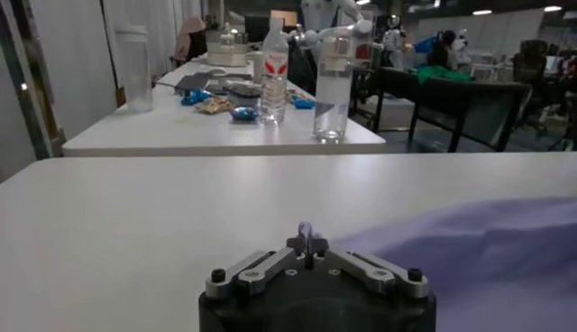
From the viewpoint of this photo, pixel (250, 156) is 0.49 m away.
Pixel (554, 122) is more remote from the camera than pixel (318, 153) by 3.06 m.
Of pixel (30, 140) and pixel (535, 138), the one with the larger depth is pixel (535, 138).
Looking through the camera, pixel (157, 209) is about 0.33 m away.
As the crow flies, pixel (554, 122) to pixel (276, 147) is 4.53 m.
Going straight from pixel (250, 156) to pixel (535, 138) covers 4.32 m.
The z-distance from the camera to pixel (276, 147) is 0.55 m.
